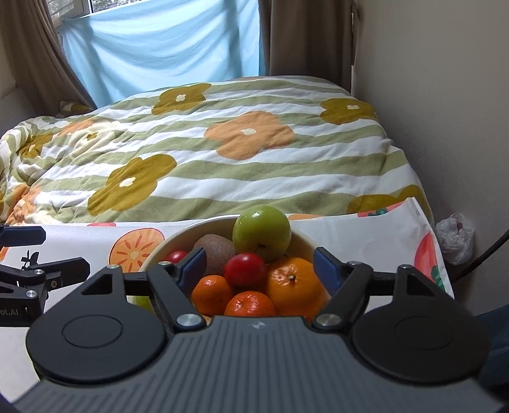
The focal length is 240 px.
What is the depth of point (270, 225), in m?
0.198
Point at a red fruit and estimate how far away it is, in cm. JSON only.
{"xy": [245, 270], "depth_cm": 17.8}
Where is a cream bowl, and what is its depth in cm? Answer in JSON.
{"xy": [178, 237], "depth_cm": 23.7}
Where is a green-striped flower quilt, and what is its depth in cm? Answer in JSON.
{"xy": [223, 146], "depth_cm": 70.5}
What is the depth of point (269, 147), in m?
0.701
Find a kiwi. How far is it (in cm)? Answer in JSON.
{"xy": [215, 251], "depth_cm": 21.7}
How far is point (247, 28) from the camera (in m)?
1.147
